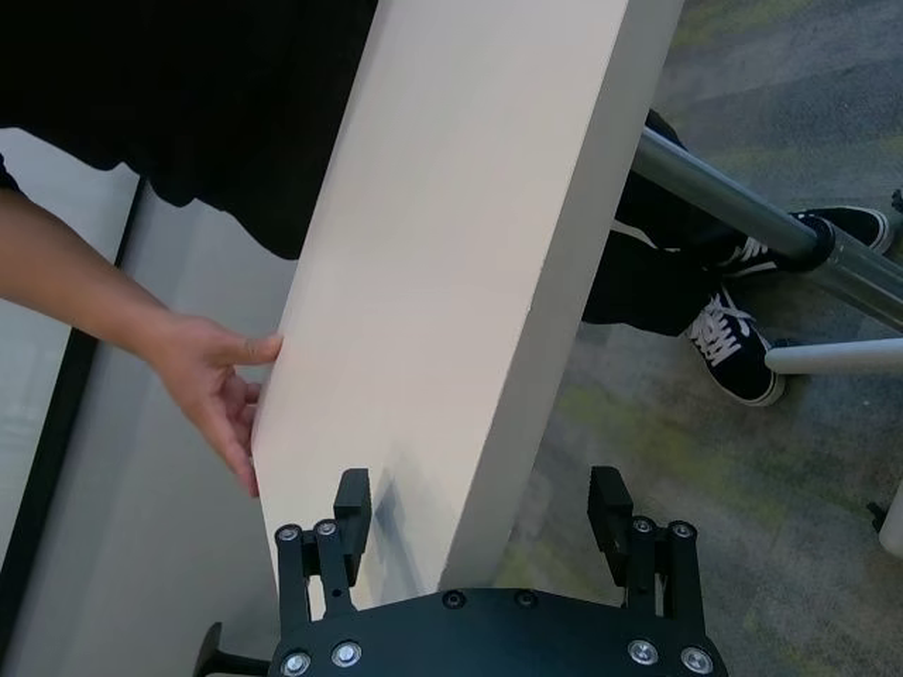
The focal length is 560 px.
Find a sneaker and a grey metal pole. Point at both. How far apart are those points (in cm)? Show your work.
Sneaker: at (725, 337), depth ≈ 90.5 cm
Grey metal pole: at (854, 274), depth ≈ 46.2 cm
Offset in the image plane ≈ 12.6 cm
Depth offset = 90.5 − 46.2 = 44.3 cm
Straight-line distance = √(offset in the image plane² + depth offset²) = √(12.6² + 44.3²) = 46.1 cm
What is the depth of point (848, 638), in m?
0.718
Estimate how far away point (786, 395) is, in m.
0.871
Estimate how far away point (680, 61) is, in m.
1.276
